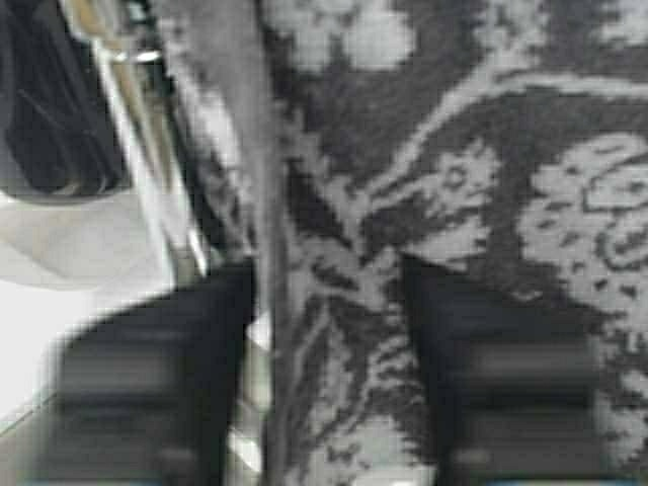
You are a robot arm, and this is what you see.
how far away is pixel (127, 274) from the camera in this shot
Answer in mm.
It's about 423 millimetres away.

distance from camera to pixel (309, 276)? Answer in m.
Pixel (309, 276) sits about 0.172 metres away.

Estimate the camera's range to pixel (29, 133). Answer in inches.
Estimated at 12.6 inches.

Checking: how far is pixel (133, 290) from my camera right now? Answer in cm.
It's about 41.1 centimetres away.

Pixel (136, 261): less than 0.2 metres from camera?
No

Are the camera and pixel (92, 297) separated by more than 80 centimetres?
No

